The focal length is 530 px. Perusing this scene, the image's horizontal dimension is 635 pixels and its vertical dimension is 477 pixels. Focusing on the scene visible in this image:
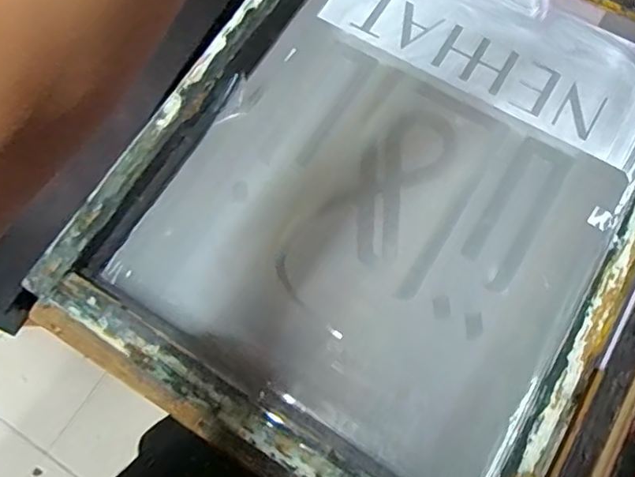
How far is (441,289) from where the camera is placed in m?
0.484

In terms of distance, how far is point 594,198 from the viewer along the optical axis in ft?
1.524

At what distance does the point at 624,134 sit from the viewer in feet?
1.546

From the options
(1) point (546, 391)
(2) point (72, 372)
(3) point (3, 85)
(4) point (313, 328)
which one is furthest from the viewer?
(2) point (72, 372)

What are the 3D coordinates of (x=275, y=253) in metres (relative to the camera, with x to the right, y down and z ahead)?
(-0.034, 0.012, 0.530)

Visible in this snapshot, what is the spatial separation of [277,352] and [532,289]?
0.774 ft

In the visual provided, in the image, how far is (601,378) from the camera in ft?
1.428

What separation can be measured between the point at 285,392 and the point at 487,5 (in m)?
0.436

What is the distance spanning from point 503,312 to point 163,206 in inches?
13.56

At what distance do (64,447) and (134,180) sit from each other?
48.70 inches

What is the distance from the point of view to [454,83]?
52.5 centimetres

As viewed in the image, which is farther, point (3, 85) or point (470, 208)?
point (470, 208)

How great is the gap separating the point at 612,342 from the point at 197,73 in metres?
0.467

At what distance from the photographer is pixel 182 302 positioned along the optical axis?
0.537 meters

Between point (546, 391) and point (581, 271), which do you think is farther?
point (581, 271)

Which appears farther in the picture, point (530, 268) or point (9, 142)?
point (530, 268)

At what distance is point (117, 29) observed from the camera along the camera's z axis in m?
0.238

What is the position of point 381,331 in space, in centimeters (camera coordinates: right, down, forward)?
(6.1, 8.3, 49.3)

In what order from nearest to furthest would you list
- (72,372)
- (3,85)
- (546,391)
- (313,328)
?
(3,85) → (546,391) → (313,328) → (72,372)

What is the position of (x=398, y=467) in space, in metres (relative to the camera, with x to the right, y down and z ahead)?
(0.072, 0.190, 0.464)

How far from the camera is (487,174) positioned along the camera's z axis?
0.496 meters

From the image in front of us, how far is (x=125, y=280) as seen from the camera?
0.552 metres

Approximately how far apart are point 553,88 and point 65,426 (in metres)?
1.489
